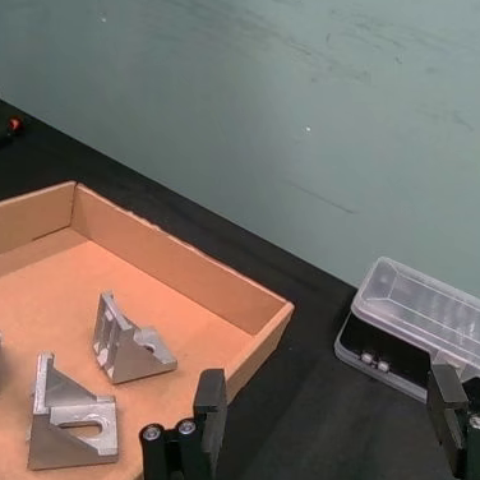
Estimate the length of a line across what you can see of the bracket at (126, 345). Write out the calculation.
Physical size ≈ 5.0 cm
Edge pixels: (98, 305), (148, 376)
Size in the image = √((148 − 98)² + (376 − 305)²) = 87 px
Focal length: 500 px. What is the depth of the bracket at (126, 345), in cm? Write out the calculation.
Distance from the camera = focal length × physical size ÷ size in the image = 500 × 5.0 ÷ 87 = 28.7 cm
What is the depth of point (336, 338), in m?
0.374
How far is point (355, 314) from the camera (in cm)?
34.9
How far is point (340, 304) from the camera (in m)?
0.429
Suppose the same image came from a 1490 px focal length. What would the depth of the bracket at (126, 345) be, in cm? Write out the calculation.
Distance from the camera = focal length × physical size ÷ size in the image = 1490 × 5.0 ÷ 87 = 85.6 cm
